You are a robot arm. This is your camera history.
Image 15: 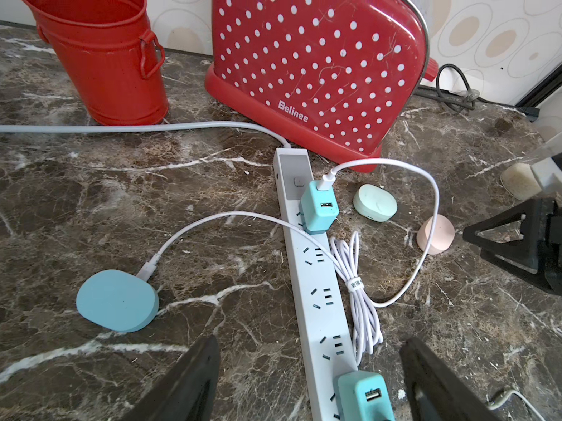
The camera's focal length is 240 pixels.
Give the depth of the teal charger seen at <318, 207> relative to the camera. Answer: 23.5 centimeters
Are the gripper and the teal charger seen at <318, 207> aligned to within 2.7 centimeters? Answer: yes
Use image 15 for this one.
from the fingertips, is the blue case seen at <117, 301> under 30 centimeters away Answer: yes
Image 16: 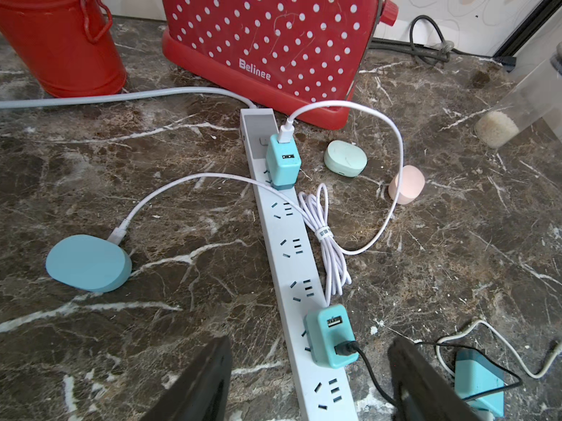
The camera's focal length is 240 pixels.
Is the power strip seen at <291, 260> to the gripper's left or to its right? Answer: left
